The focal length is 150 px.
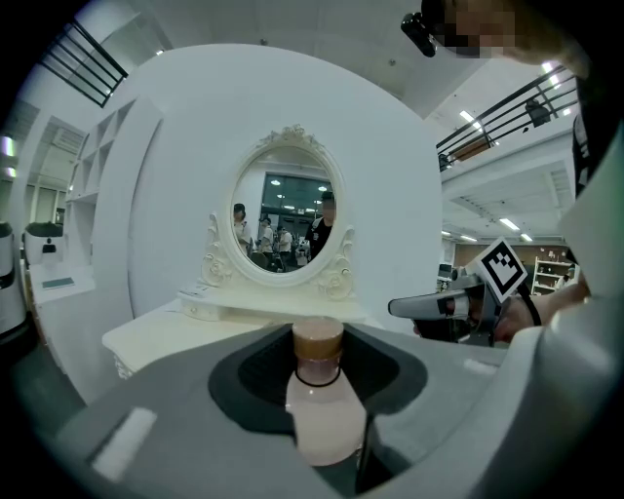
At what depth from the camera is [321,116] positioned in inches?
22.59

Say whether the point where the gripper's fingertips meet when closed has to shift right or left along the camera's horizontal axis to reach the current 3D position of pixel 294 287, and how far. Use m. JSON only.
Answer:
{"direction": "left", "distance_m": 0.084}

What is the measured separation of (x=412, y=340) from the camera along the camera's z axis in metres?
0.065

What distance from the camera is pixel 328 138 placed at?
0.581 m

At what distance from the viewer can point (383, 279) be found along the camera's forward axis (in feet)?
2.132

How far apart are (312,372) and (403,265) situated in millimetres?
731

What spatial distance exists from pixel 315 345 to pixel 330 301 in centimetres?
54.2

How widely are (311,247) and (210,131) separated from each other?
81.4 centimetres

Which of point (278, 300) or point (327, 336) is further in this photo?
point (278, 300)

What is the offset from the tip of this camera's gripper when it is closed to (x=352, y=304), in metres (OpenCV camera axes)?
(0.158, 0.178, 0.482)

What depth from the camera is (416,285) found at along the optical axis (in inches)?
27.08

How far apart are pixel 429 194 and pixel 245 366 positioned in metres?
1.018

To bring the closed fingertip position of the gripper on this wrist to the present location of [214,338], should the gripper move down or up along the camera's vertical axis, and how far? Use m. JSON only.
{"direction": "down", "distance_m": 0.226}

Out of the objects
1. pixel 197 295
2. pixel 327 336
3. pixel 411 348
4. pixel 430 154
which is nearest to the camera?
pixel 411 348

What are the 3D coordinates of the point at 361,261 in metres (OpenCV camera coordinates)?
(0.209, 0.051, 0.625)

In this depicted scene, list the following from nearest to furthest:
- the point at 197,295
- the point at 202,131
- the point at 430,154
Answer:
the point at 197,295 < the point at 202,131 < the point at 430,154

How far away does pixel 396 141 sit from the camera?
643 millimetres

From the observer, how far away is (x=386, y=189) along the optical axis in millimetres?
636

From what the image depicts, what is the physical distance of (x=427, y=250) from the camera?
695 millimetres

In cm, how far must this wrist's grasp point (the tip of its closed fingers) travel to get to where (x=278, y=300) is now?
49.5

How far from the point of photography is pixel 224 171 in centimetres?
55.8

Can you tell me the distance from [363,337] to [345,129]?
32.95 inches

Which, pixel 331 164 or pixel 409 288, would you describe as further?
pixel 409 288

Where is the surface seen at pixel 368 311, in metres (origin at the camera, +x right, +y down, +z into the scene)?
(0.258, 0.290, 0.641)

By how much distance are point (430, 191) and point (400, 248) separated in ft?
1.381

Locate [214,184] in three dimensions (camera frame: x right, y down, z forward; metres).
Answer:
(-0.442, -0.295, 0.557)

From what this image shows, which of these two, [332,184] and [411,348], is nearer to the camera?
[411,348]
